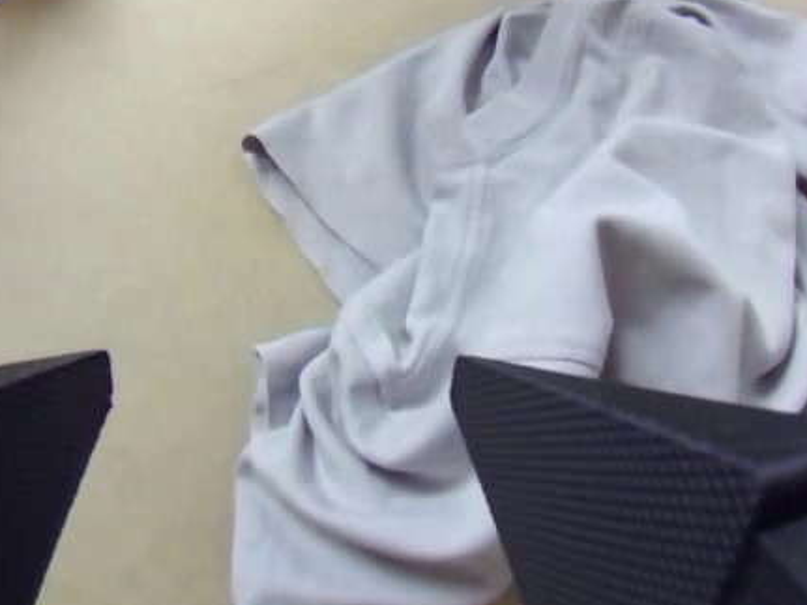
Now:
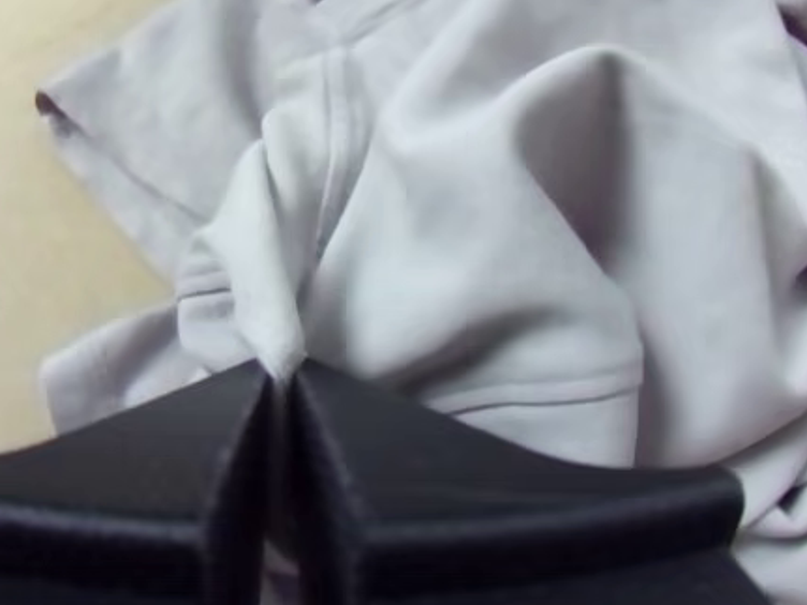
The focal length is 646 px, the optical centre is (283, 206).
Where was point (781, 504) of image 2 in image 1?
hidden
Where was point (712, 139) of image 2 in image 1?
[721, 281]
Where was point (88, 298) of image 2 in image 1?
[281, 309]
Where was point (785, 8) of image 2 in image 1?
[804, 179]
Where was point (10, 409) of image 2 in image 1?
[216, 383]
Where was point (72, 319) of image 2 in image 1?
[266, 322]
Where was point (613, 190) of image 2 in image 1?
[649, 306]
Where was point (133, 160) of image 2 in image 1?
[324, 208]
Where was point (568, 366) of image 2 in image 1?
hidden
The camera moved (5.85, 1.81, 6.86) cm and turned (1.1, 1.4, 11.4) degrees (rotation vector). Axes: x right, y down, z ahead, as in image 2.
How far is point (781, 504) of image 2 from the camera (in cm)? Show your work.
Match in image 1: hidden, so can't triangulate
Depth by eye ≈ 11.4 cm
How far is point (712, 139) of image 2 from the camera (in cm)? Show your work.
Match in image 1: (721, 281)
Lens distortion: too large to triangulate
Depth by eye ≈ 12.5 cm
